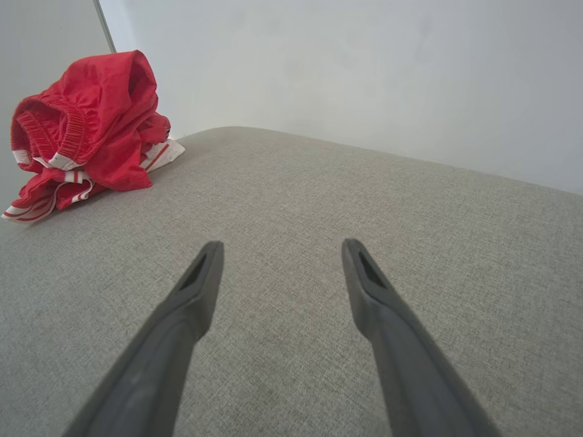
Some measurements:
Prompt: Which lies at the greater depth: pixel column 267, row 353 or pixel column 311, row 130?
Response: Pixel column 311, row 130.

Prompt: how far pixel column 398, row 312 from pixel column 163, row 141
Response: 362 mm.

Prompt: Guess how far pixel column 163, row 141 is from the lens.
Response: 366 mm.

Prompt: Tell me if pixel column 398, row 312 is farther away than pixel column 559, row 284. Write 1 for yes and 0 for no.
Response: 0

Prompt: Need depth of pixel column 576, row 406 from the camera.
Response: 116 mm.

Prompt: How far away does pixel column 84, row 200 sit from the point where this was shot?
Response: 351 mm.

